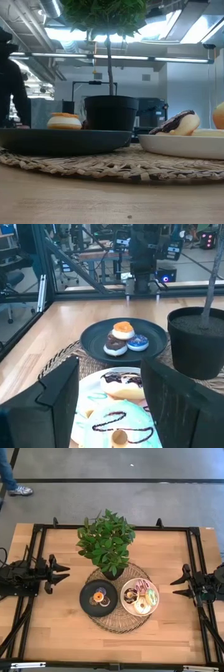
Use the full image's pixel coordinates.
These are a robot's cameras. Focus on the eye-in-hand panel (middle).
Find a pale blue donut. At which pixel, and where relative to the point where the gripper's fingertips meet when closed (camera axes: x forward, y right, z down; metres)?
(121, 426), offset (0.113, 0.011, 0.080)

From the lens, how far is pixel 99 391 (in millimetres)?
311

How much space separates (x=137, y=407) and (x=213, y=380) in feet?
0.68

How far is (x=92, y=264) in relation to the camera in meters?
2.06

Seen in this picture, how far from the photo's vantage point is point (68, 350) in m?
0.48

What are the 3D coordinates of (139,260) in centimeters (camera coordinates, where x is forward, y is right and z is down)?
(70.3, 9.2, -25.7)

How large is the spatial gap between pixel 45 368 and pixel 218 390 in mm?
322

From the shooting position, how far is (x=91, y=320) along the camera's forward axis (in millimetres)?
625

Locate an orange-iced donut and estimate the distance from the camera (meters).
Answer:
[122,328], 0.455 meters

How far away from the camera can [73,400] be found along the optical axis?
0.10 metres

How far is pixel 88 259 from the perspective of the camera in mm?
2038

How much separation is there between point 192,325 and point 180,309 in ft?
0.14

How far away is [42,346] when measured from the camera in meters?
0.51

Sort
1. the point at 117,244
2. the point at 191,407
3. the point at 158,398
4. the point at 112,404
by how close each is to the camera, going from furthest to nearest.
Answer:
the point at 117,244 → the point at 112,404 → the point at 158,398 → the point at 191,407

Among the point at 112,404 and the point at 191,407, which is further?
the point at 112,404

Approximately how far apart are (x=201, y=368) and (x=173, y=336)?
70mm

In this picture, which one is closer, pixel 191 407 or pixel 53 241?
pixel 191 407

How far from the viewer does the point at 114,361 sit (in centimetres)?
38.8

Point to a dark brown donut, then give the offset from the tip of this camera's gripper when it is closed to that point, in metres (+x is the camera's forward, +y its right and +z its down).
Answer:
(115, 346), offset (0.325, 0.008, 0.004)

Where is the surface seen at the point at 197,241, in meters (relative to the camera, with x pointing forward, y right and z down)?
(4.901, 1.953, -2.190)
